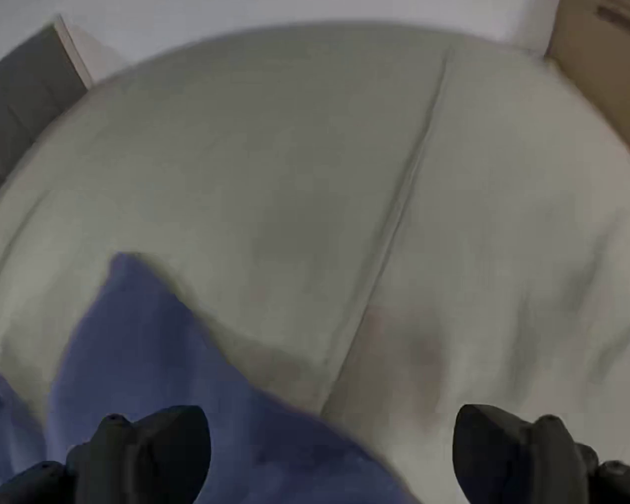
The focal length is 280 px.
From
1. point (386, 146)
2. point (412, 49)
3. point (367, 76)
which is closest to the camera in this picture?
point (386, 146)

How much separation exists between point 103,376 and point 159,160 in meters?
0.225

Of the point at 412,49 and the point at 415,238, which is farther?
the point at 412,49

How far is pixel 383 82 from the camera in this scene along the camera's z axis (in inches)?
12.26

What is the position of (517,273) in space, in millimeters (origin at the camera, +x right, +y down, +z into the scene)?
(137, 11, 160)

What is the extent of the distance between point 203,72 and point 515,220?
1.672 ft

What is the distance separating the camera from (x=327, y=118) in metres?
0.272

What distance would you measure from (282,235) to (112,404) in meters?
0.173

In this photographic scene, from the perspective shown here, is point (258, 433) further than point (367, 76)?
No

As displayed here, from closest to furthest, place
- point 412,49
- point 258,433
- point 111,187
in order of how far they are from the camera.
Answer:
1. point 258,433
2. point 111,187
3. point 412,49

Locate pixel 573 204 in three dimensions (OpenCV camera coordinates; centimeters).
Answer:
(23.7, -5.3, 18.7)

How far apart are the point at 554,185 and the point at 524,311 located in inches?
5.88

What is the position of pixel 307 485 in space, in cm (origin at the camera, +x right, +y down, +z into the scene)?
(-0.5, 11.9, 11.2)

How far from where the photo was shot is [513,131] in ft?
0.811

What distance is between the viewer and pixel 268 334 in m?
0.160

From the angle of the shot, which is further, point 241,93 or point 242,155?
point 241,93

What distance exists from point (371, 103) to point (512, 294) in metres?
0.239

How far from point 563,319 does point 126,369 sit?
302mm

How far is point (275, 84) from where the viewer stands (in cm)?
33.5

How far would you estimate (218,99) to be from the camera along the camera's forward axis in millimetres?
333

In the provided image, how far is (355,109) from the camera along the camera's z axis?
278 millimetres

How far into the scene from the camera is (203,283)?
0.184 meters

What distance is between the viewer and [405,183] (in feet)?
0.696
